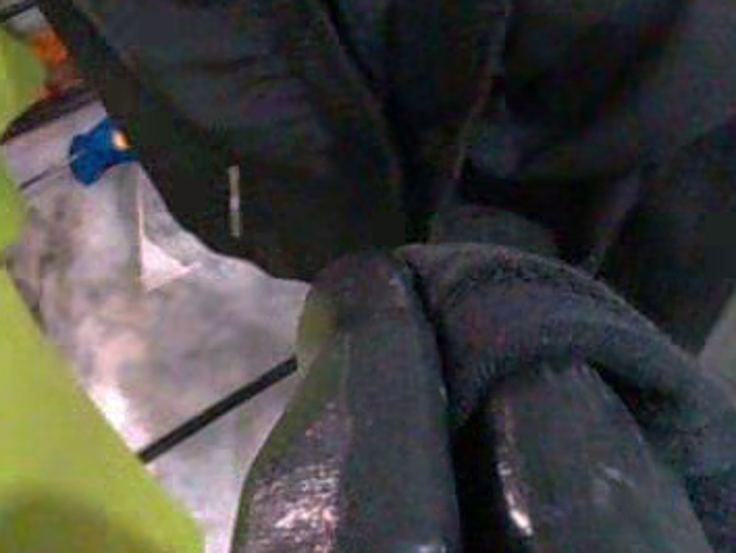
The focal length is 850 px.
Where along the depth axis is the point at (244, 317), counting from the camera? Roughly is fine. -> 1044 millimetres.
Next: the point at (628, 396) or the point at (483, 94), which is closer to the camera? -> The point at (628, 396).
Could you figure out which of the point at (387, 285) and the point at (298, 134) is farther away? -> The point at (298, 134).
